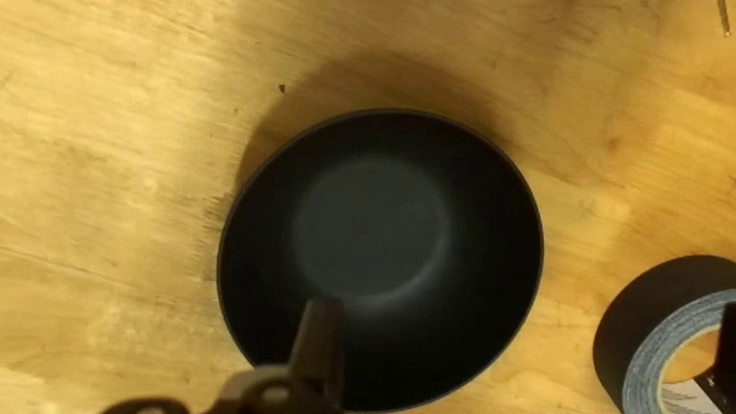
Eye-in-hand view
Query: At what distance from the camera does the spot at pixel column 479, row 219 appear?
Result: Roughly 40.0 cm from the viewpoint.
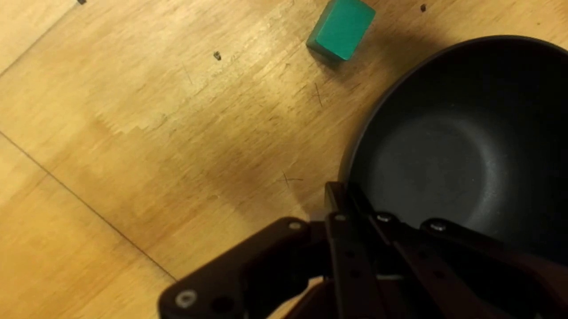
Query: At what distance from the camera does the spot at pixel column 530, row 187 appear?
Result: Roughly 21.1 cm from the viewpoint.
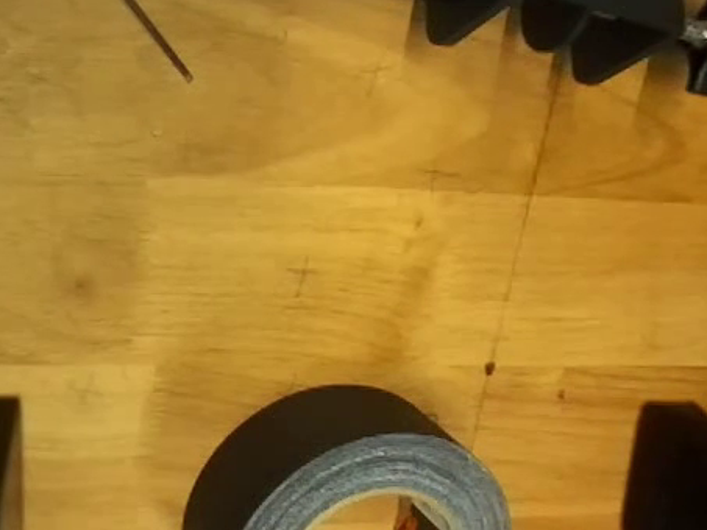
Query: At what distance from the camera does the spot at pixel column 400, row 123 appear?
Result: Roughly 46.1 cm from the viewpoint.
